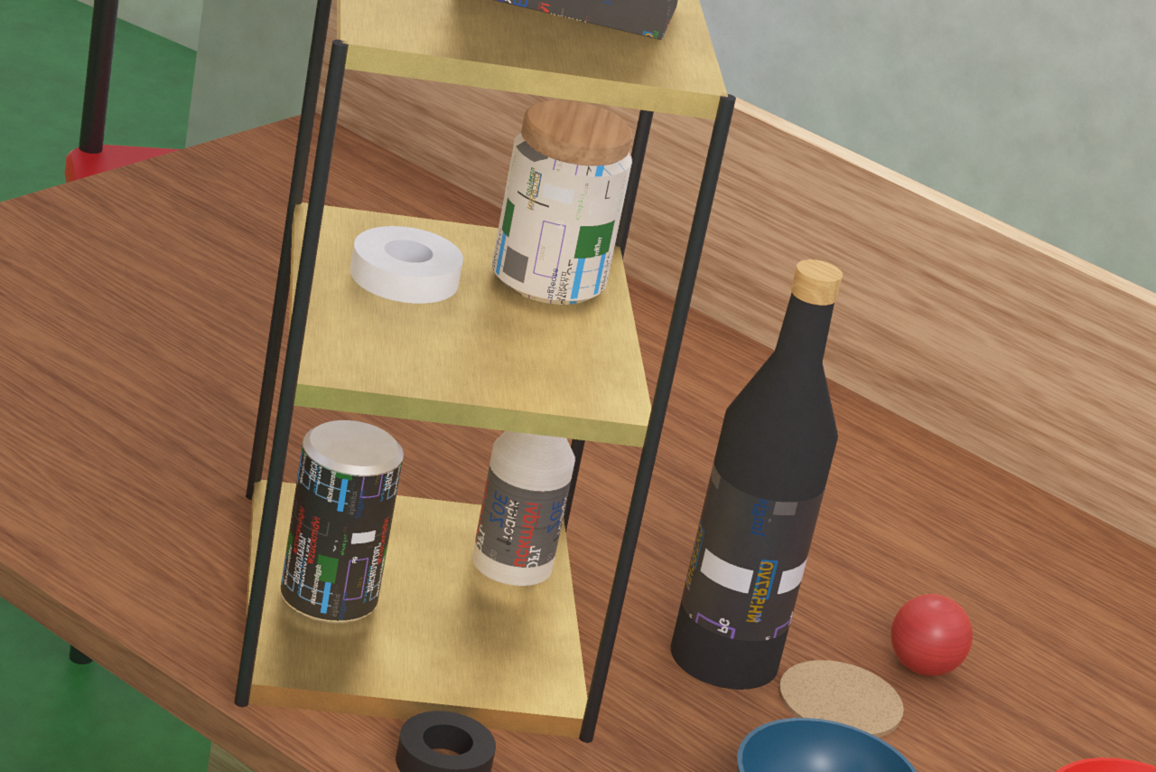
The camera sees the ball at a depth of 6 feet.
